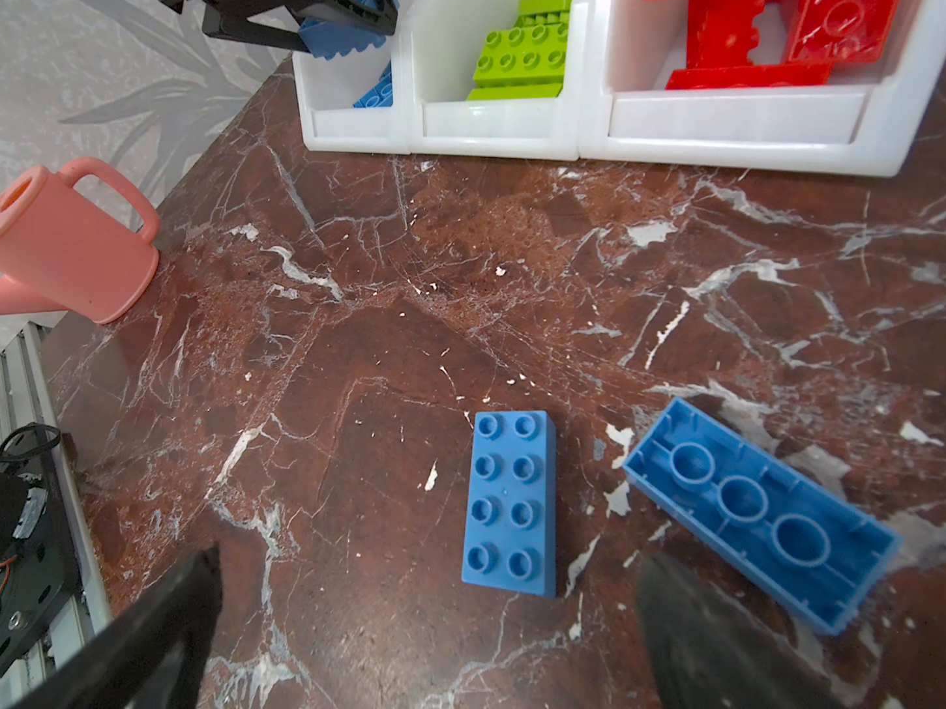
Out of the table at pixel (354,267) and the studs-up blue brick, the one further from the camera is the table.
The true width of the studs-up blue brick is 34 mm.
